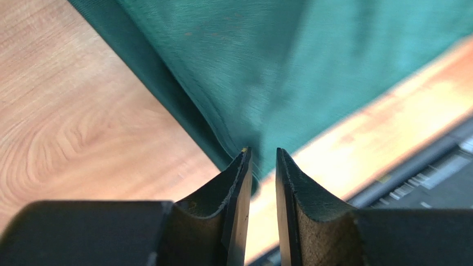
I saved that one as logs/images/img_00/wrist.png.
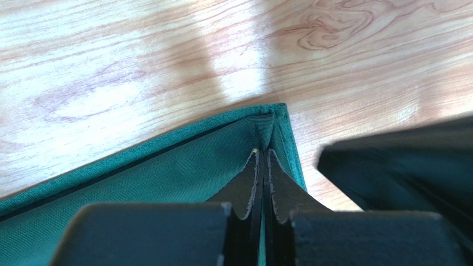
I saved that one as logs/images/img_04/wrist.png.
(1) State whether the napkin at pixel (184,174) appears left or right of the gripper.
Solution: left
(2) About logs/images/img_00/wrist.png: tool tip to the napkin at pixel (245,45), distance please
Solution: 64 millimeters
